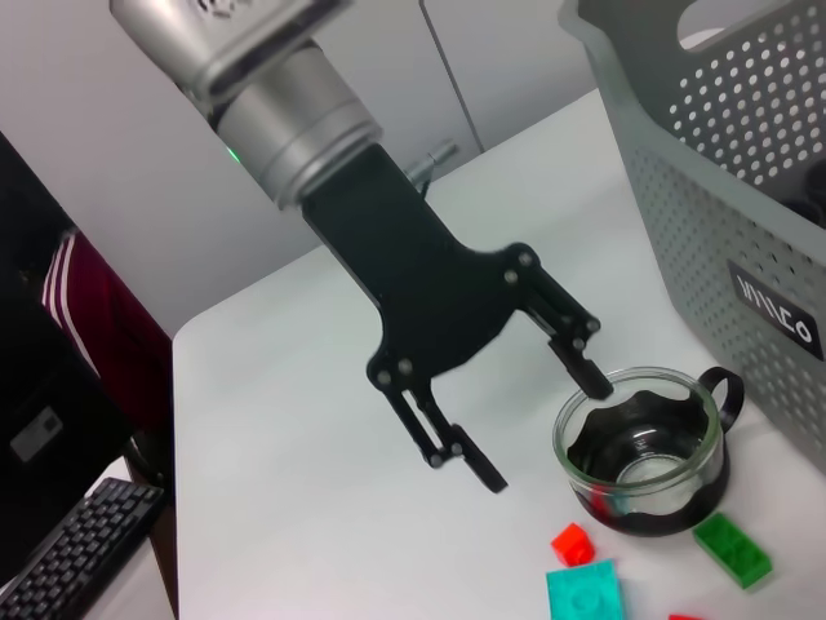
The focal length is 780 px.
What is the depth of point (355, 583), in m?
0.419
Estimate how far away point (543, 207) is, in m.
0.623
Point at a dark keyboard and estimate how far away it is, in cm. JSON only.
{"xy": [87, 549], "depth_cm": 82.7}
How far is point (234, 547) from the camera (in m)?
0.481
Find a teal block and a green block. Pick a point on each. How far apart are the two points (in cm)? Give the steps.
Teal block: at (584, 593), depth ≈ 35.1 cm
Green block: at (744, 561), depth ≈ 33.1 cm
Gap across the image ≈ 6.6 cm
Depth gap = 35.1 - 33.1 = 2.0 cm
Distance = √(gap across the image² + depth gap²) = √(6.6² + 2.0²) = 6.9 cm
